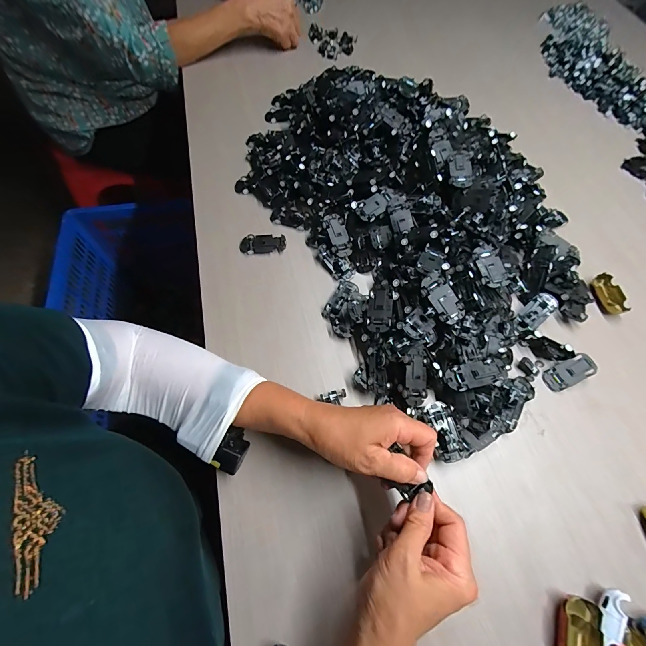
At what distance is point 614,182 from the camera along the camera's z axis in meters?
0.596

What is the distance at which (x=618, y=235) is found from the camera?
532 mm

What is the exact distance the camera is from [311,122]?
0.562 metres

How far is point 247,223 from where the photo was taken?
482 millimetres

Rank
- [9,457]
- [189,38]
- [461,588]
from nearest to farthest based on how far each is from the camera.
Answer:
[9,457]
[461,588]
[189,38]

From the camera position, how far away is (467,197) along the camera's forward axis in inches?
17.31

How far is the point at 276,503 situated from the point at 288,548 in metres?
0.043

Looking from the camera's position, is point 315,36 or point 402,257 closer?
point 402,257

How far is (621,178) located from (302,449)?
29.36 inches

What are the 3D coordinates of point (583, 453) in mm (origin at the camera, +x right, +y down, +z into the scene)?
(314, 159, 382)

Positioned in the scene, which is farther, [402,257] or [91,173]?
[91,173]

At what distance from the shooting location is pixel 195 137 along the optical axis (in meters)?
0.892

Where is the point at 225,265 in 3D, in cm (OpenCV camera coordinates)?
(-14.1, -8.1, 44.8)

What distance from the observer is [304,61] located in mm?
758

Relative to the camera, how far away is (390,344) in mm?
385

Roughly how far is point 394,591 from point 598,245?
22.77 inches

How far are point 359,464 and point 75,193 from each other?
1252mm

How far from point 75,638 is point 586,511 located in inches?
18.41

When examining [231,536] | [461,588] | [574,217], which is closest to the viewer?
[461,588]

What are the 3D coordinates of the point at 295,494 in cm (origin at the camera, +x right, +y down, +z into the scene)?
(-3.1, 18.6, 33.2)

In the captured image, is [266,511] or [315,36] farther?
[315,36]

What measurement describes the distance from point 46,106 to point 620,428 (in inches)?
52.20

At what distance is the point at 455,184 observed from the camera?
0.443 metres
